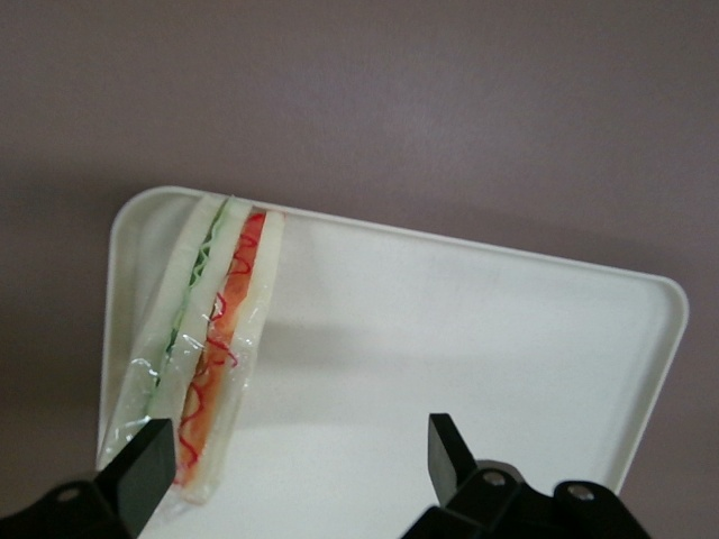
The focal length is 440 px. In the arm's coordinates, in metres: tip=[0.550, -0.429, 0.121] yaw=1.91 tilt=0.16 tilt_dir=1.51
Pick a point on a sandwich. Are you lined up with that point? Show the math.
Sandwich: at (215, 337)
Going straight down, the gripper lands at: (315, 314)
Error right in the image ≈ -0.048 m
Error up in the image ≈ 0.016 m (as if seen from straight overhead; perspective puts the point's pixel below the landing spot)
Image right, in the arm's axes = (cos(yaw), sin(yaw)) = (cos(1.91), sin(1.91)) = (-0.333, 0.943)
Image up, in the arm's axes = (-sin(yaw), cos(yaw)) = (-0.943, -0.333)
Move = error right * image right + error up * image up = -0.048 * (-0.333, 0.943) + 0.016 * (-0.943, -0.333) = (0.001, -0.051) m
Goal = tip + move = (0.550, -0.429) + (0.001, -0.051) = (0.551, -0.480) m
Length of the move = sqrt(0.001^2 + (-0.051)^2) = 0.051 m
Lined up (within 0.02 m)? 0.051 >= 0.02, so no
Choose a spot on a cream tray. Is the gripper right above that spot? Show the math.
Cream tray: at (472, 337)
Going straight down, the gripper lands at: (315, 314)
Error right in the image ≈ 0.108 m
Error up in the image ≈ -0.024 m
Image right, in the arm's axes = (cos(yaw), sin(yaw)) = (cos(1.91), sin(1.91)) = (-0.333, 0.943)
Image up, in the arm's axes = (-sin(yaw), cos(yaw)) = (-0.943, -0.333)
Move = error right * image right + error up * image up = 0.108 * (-0.333, 0.943) + (-0.024) * (-0.943, -0.333) = (-0.013, 0.110) m
Goal = tip + move = (0.550, -0.429) + (-0.013, 0.110) = (0.537, -0.319) m
Length of the move = sqrt((-0.013)^2 + 0.110^2) = 0.111 m
Lined up (within 0.02 m)? 0.111 >= 0.02, so no
